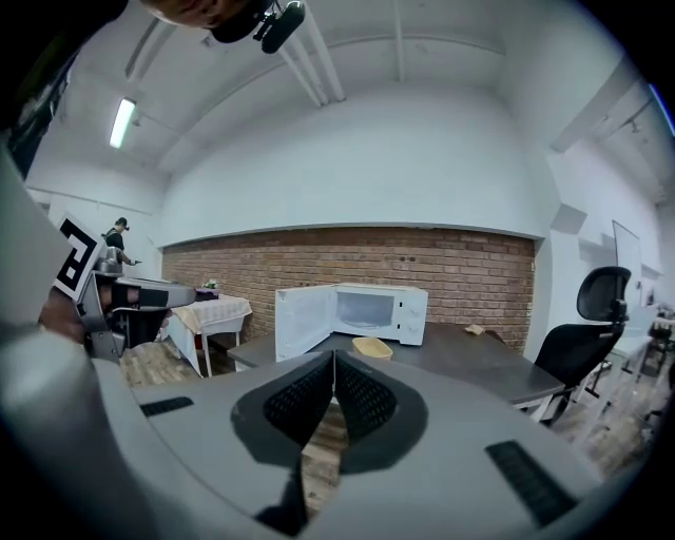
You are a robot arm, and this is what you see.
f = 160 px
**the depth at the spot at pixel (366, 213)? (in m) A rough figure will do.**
Roughly 1.01 meters.

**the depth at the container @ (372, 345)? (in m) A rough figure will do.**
Roughly 0.58 meters.

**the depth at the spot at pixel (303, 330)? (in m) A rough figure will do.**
Roughly 0.55 meters.

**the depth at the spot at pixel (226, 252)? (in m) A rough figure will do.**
Roughly 1.58 meters.

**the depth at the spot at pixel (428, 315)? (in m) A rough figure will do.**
Roughly 0.99 meters.

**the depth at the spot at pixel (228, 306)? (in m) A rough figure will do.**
Roughly 1.21 meters.

